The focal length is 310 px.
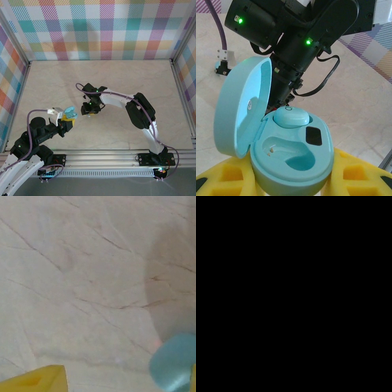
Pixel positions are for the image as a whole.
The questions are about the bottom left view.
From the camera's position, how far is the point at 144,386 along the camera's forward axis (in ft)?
0.408

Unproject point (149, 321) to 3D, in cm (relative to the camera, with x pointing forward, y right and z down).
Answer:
(11.0, 1.8, 0.9)

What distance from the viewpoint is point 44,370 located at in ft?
0.293

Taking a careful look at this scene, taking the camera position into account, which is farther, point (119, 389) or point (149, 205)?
point (119, 389)

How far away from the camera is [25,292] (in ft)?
0.446

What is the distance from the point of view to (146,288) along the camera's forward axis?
104 millimetres

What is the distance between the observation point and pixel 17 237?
12.4cm

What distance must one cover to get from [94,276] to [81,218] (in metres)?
0.021

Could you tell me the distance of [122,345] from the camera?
0.121m

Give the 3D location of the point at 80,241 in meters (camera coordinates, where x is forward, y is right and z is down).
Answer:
(0.109, -0.006, -0.019)

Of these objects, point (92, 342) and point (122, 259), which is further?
point (92, 342)

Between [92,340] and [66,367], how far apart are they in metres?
0.024

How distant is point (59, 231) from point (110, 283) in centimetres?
2.7

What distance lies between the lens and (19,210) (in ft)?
0.386

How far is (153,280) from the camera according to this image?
3.99 inches

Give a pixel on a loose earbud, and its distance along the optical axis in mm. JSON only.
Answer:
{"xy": [178, 363], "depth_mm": 102}

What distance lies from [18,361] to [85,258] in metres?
0.076

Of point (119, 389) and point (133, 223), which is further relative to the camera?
point (119, 389)
